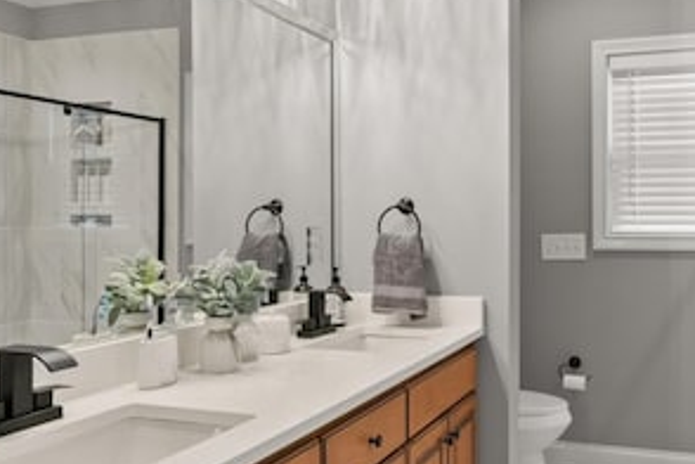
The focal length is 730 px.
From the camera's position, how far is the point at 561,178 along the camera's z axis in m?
3.50

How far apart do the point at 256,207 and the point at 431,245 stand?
2.11 ft

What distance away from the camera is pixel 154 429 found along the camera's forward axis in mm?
1619

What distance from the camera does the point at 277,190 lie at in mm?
2463

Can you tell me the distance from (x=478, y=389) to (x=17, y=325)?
1508mm

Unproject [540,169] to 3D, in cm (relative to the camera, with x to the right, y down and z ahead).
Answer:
(97, -31, 355)

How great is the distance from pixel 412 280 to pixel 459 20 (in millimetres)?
935

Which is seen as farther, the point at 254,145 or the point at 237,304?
the point at 254,145

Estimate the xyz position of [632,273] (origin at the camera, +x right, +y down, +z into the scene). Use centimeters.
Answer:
(137, 20, 336)

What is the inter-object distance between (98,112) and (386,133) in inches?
44.5

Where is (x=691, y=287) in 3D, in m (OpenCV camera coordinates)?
(1.62, 0.26, 3.25)

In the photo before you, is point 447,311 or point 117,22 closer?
point 117,22

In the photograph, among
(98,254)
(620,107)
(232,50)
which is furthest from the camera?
(620,107)

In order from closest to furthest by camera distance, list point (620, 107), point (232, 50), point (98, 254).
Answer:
point (98, 254) → point (232, 50) → point (620, 107)

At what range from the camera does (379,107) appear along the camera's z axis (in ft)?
8.92

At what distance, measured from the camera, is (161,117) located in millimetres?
2030

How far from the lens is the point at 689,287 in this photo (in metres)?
3.25

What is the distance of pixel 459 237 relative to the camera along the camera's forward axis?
2.58m

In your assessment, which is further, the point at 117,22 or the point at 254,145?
the point at 254,145

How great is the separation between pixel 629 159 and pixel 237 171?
78.8 inches

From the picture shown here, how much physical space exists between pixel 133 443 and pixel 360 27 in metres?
1.72

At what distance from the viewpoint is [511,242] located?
2.53 m

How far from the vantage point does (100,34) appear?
1.85m
